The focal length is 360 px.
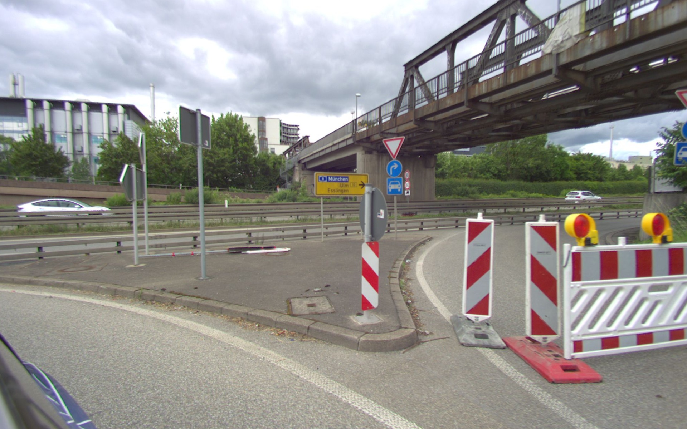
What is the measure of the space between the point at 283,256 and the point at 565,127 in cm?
2055

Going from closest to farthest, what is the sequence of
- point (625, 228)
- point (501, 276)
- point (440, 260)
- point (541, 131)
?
point (501, 276), point (440, 260), point (625, 228), point (541, 131)

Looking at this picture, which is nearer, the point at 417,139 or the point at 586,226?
the point at 586,226

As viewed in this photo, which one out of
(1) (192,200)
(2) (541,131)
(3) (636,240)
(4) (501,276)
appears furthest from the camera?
(1) (192,200)

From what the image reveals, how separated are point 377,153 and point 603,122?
56.6 feet

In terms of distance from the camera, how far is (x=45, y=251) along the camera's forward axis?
11432 mm

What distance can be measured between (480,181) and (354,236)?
61202 mm

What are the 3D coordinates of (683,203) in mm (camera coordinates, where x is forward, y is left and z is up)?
(9953, -9633, 251)

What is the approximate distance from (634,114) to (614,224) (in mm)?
5567

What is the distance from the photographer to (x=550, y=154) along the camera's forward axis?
76116 mm

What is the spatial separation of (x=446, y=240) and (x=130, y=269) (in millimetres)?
10141

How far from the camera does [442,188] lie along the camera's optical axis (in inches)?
2560

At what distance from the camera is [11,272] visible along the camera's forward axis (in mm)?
7593

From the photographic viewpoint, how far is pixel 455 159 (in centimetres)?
7466

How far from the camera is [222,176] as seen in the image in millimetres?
50236

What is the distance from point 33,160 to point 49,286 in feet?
147

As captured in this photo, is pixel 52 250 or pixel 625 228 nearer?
pixel 52 250

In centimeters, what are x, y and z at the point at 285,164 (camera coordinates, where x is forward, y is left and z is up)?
(5996, 888, 797)

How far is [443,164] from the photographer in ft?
235

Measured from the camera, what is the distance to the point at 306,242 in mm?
11837

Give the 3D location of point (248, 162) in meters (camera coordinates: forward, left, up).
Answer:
(54.03, 13.60, 7.49)

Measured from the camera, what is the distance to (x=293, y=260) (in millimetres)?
8226

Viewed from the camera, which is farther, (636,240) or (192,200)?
(192,200)
